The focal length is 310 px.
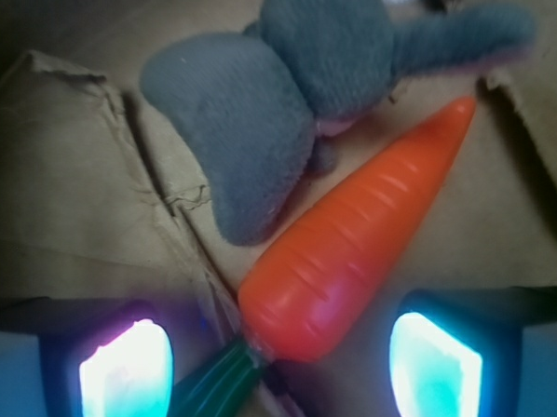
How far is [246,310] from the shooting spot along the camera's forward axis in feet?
0.243

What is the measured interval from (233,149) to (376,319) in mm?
70

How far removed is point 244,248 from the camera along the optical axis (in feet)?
0.303

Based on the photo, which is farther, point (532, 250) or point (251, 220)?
point (532, 250)

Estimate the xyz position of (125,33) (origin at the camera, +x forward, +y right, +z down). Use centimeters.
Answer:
(9.1, -4.8, -5.5)

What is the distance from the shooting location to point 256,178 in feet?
0.225

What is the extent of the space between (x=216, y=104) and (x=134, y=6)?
6.0 cm

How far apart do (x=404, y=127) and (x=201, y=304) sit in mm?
83

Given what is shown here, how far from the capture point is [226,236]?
85mm

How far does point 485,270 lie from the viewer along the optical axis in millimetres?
98

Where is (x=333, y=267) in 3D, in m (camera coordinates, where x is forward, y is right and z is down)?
(0.072, 0.013, 0.014)

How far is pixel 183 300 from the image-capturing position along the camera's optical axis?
0.298 feet

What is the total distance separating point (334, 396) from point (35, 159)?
119 mm

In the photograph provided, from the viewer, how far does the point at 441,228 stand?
0.098 metres

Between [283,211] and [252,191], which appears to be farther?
[283,211]

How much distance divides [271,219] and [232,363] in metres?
0.037

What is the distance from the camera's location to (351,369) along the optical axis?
96mm

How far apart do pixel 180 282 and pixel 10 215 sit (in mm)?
57

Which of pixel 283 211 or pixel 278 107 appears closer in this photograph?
pixel 278 107

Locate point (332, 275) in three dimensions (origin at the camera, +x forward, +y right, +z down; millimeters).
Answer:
(71, 13, 16)

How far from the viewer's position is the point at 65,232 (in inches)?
3.50
